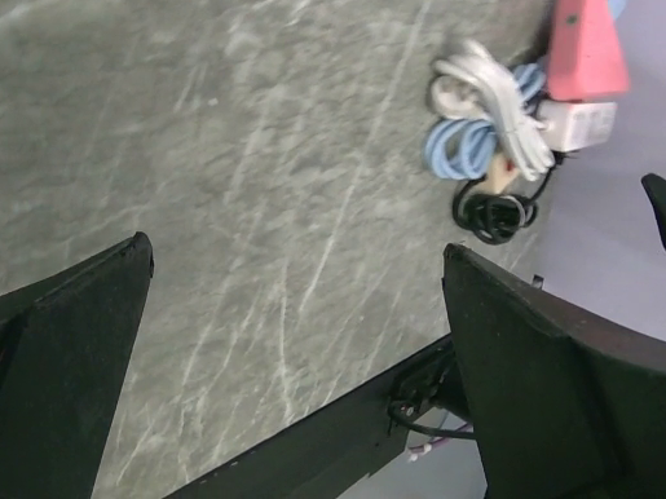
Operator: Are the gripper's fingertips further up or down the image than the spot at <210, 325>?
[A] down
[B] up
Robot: [B] up
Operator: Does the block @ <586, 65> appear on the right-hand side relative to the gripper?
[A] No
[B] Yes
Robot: [B] Yes
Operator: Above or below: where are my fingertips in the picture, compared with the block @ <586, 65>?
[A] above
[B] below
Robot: [B] below
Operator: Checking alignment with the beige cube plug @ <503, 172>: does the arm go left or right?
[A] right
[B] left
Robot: [A] right
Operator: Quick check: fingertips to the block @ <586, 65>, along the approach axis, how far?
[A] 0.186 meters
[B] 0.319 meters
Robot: [B] 0.319 meters
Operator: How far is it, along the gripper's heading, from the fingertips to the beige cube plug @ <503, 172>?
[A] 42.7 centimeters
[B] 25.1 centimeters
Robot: [B] 25.1 centimeters
